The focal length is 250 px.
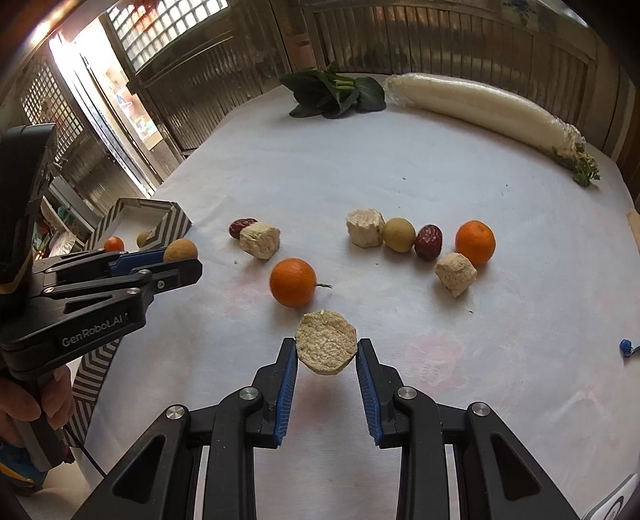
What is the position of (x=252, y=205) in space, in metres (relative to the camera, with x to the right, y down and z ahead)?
(-0.073, -0.082, 0.241)

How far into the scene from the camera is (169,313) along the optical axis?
7.70 inches

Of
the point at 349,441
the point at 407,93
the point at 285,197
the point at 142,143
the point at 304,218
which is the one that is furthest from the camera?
the point at 142,143

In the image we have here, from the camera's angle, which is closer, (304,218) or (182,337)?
(182,337)

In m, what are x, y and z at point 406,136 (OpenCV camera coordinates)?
(0.103, -0.180, 0.252)

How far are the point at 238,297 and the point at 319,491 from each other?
0.153 metres

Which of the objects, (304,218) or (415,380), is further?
(304,218)

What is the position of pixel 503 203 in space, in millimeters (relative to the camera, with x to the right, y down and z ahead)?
(171, -75, 178)

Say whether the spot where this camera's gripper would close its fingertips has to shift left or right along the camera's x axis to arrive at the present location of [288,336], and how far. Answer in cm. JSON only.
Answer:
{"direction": "left", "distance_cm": 2.4}

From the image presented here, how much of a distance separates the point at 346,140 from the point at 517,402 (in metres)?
0.314

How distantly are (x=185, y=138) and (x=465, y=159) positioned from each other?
1.131 meters

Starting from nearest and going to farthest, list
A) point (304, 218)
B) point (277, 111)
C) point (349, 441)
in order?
point (349, 441) → point (304, 218) → point (277, 111)

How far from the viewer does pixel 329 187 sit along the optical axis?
22.8 centimetres

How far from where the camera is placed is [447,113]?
259mm

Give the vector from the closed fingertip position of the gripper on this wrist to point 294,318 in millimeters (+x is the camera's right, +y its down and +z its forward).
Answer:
(-20, -12, 40)

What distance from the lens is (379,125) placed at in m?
0.275

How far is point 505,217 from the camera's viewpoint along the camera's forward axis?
0.171m

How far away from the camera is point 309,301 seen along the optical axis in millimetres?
163

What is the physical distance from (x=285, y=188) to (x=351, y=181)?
7.0cm

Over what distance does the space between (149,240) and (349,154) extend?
0.772 feet

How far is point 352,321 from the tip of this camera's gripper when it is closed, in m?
0.038

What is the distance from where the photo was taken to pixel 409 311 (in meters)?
0.154

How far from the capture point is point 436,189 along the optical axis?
0.200 meters

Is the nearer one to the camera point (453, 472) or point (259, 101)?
point (453, 472)

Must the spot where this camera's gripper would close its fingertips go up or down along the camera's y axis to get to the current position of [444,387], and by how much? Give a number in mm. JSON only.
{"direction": "down", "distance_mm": 26}

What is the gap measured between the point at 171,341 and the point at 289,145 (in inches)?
10.71

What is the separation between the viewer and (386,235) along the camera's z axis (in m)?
0.170
